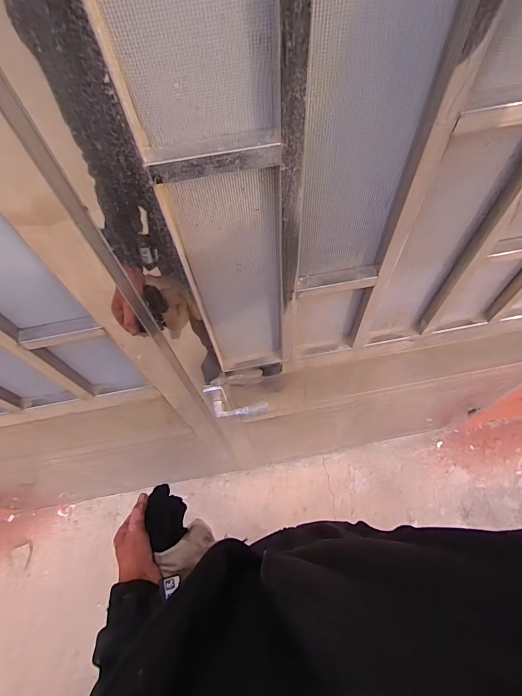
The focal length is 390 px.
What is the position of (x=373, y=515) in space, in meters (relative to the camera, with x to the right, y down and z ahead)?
(0.427, 0.633, 1.462)

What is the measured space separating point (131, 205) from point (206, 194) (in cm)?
6.8

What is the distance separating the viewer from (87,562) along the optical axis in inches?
56.53

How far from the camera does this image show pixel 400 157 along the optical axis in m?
0.35

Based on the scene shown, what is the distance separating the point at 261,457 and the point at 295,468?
14.7 cm

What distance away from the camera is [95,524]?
1464mm

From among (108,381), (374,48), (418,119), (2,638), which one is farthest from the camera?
(2,638)

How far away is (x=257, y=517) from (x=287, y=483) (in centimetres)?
17.2

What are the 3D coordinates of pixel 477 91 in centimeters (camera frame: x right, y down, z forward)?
(16.6, -19.6, 29.6)

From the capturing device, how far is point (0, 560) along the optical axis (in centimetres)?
144.3

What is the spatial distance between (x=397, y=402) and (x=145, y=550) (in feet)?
3.91

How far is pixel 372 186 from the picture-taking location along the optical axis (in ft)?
1.24

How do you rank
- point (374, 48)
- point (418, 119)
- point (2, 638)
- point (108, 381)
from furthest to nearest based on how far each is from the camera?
point (2, 638)
point (108, 381)
point (418, 119)
point (374, 48)

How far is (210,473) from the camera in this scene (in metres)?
1.48

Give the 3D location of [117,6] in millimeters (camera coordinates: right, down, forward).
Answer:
(-84, -200, 226)

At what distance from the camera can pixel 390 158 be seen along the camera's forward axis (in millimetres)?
354

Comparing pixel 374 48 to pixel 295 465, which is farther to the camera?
pixel 295 465

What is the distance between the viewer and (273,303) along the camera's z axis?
0.54 m

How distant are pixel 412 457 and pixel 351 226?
132.9 cm

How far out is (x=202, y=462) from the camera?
144.3 cm

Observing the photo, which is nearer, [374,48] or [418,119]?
[374,48]

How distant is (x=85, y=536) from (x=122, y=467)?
0.30 metres
